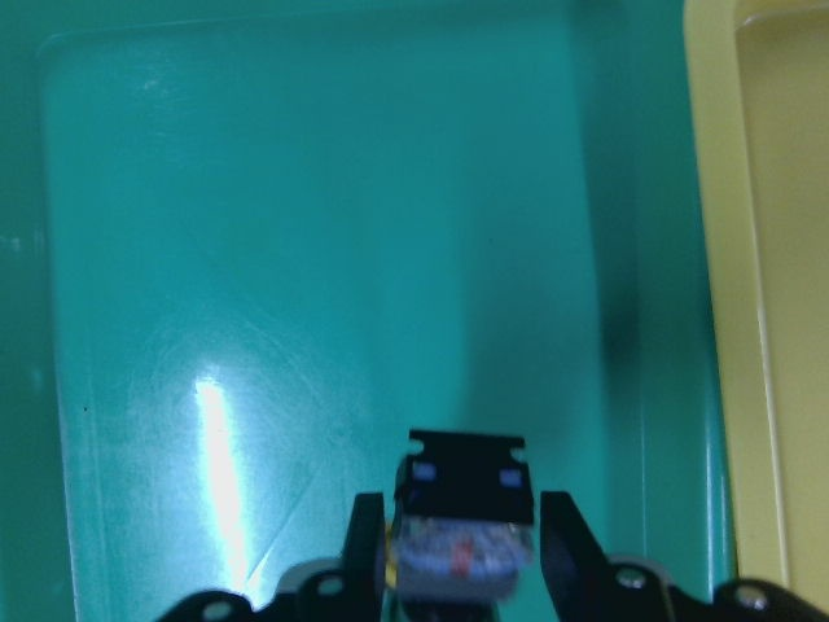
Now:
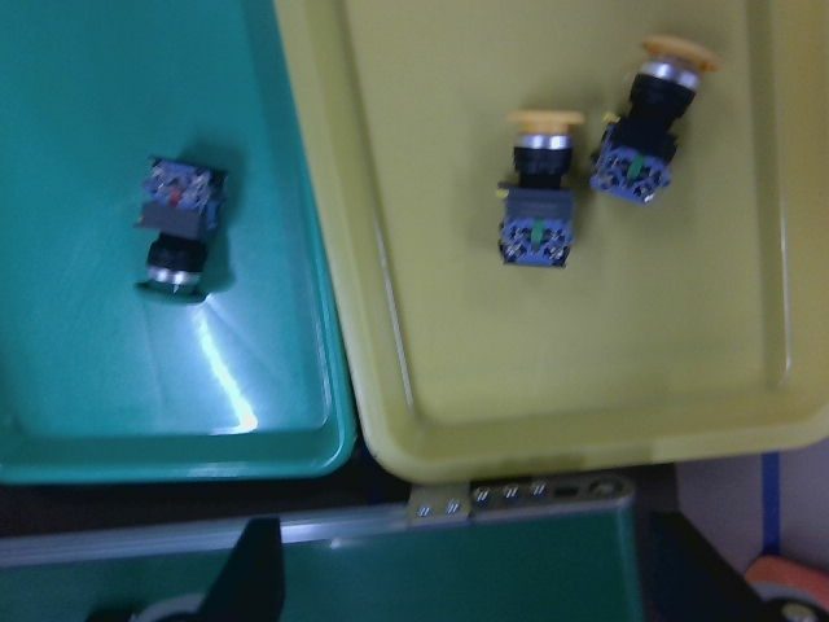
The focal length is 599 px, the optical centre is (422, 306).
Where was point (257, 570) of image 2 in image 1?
on the gripper
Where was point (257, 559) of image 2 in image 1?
on the gripper
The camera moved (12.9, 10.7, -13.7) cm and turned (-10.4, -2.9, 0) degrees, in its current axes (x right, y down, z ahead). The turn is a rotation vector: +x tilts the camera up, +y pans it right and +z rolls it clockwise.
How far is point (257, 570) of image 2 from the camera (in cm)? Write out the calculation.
Match in image 1: it moves with the camera, so can't triangulate
Depth ≈ 12.3 cm
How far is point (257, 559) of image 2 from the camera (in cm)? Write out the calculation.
Match in image 1: it moves with the camera, so can't triangulate
Depth ≈ 12.5 cm
